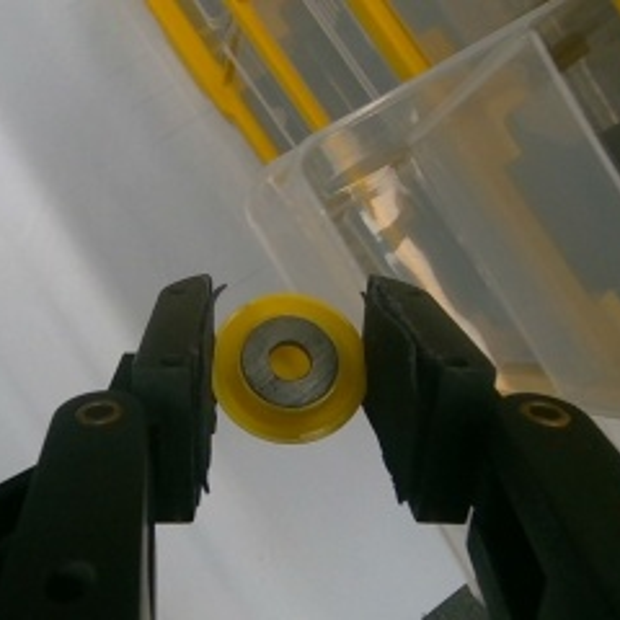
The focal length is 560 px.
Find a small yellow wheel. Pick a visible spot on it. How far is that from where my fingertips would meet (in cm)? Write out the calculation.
Where the fingertips would meet: at (289, 342), depth ≈ 11.2 cm
Small yellow wheel: at (288, 381), depth ≈ 8.8 cm
Forward = object depth − fingertip depth = 8.8 − 11.2 = -2.4 cm
Right of the fingertips ≈ -0.2 cm
Down from the fingertips ≈ 0.5 cm
Straight-line distance = √(forward² + right² + down²) = √((-2.4)² + (-0.2)² + 0.5²) = 2.5 cm
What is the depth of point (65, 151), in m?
0.407
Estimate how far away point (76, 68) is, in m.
0.413
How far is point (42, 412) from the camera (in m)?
0.393
